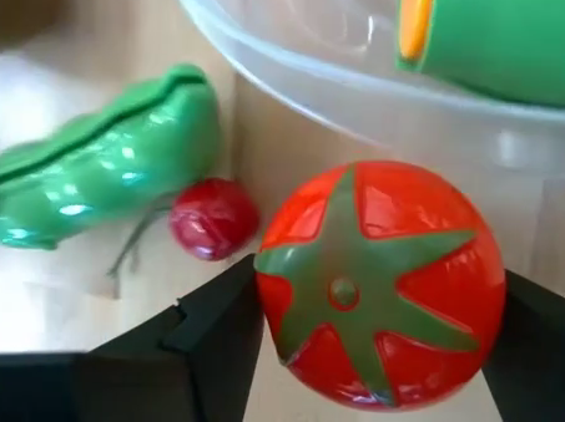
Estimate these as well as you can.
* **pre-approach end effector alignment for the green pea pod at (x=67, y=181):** left by 8.1 cm, up by 2.3 cm
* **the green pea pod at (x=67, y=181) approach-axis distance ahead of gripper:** 0.9 cm
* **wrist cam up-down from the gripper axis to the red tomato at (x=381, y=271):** up by 1.8 cm
